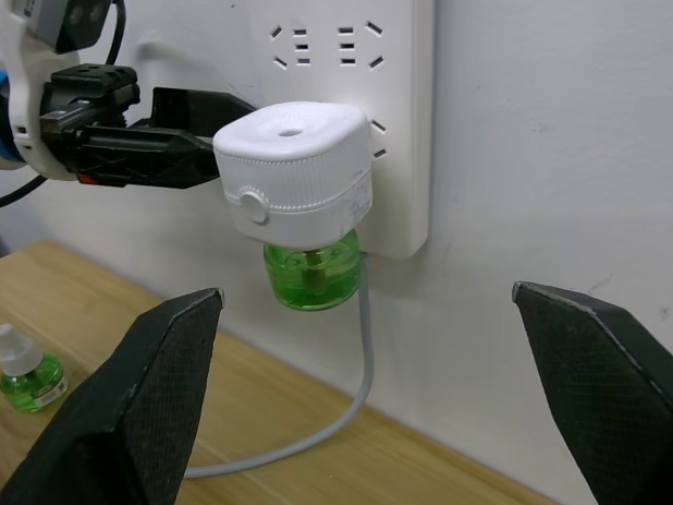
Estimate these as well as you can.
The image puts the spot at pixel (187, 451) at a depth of eight centimetres.
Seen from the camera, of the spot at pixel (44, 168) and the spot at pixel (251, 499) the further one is the spot at pixel (251, 499).
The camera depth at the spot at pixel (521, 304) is ten centimetres.
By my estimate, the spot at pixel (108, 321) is forty-four centimetres from the camera.
